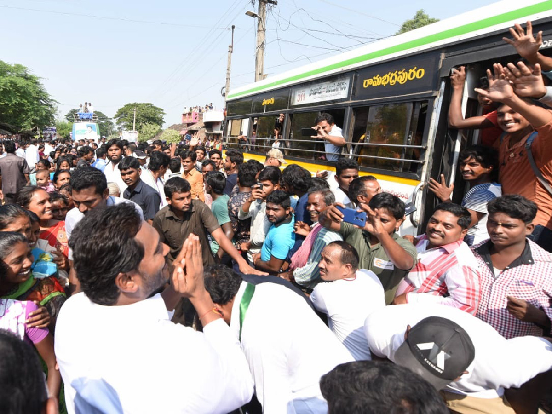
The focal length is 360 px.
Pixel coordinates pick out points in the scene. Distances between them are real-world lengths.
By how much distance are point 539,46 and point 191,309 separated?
3797mm

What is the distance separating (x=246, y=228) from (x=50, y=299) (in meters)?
2.35

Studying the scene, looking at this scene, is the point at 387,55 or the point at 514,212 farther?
the point at 387,55

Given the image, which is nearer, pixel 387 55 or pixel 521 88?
pixel 521 88

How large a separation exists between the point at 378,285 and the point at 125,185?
4118 mm

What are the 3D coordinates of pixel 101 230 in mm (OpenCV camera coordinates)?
(-657, 87, 1345)

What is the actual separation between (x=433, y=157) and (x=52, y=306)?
3.82 metres

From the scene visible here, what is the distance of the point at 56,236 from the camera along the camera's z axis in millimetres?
3219

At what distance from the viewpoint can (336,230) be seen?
9.70 feet

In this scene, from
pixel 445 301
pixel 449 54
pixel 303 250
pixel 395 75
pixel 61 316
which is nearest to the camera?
pixel 61 316

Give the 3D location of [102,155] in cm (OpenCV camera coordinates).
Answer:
(-394, -116, 810)

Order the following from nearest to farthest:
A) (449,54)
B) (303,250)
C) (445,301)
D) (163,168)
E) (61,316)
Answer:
1. (61,316)
2. (445,301)
3. (303,250)
4. (449,54)
5. (163,168)

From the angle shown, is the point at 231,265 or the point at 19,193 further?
the point at 231,265

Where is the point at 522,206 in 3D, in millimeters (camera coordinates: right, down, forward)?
(1538, -4, 2230)

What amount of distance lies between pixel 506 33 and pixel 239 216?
322 cm

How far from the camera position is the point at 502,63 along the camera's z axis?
3734 mm

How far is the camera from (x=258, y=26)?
15039 millimetres

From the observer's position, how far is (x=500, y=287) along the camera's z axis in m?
2.25

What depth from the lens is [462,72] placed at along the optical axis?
3.74 m

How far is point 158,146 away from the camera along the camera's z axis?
36.9 ft

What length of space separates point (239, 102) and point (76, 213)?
759 centimetres

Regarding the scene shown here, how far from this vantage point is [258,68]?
1507 centimetres

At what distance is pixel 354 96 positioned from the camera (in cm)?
532
